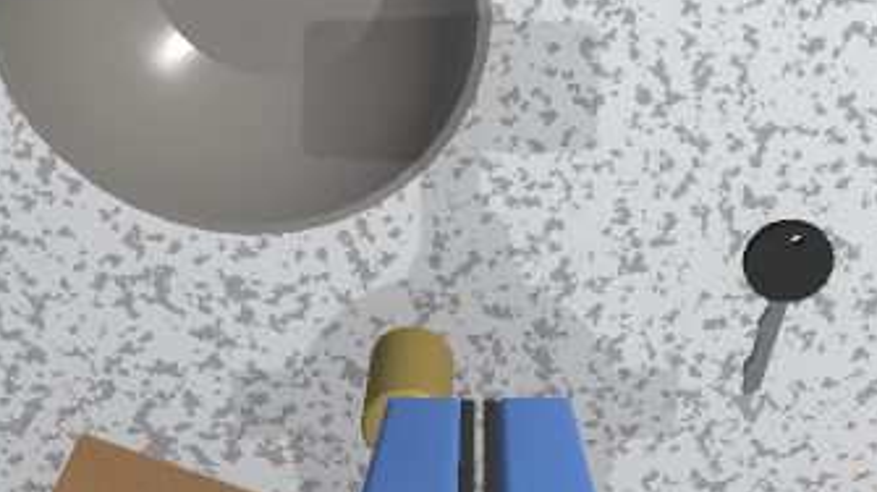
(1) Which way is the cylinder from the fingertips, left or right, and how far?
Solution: left by 2.2 cm
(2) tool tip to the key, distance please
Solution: about 21.3 cm
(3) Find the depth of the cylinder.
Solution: about 30.3 cm
